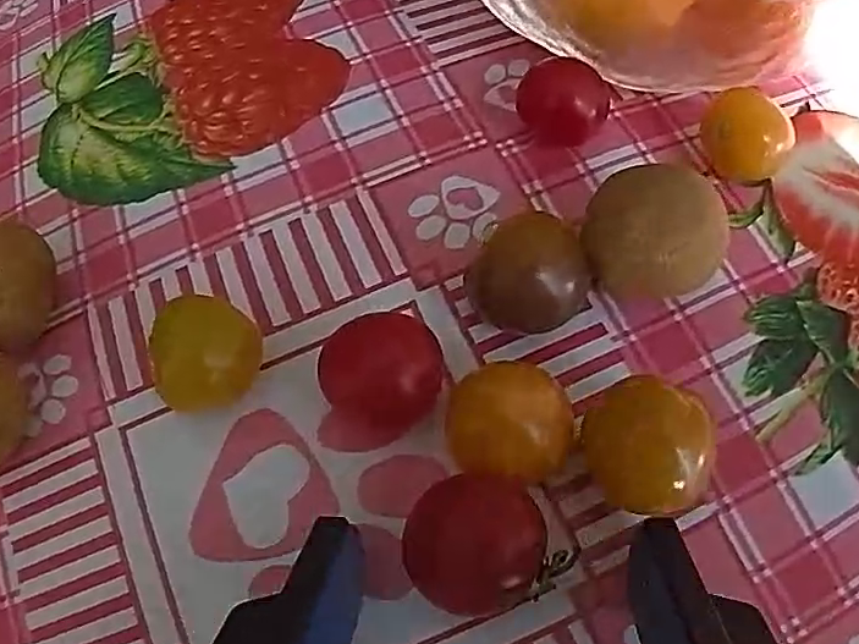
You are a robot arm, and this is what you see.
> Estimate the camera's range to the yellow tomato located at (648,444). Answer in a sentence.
The range from the camera to the yellow tomato located at (648,444) is 0.118 metres.
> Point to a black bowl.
I can't find the black bowl in this picture.
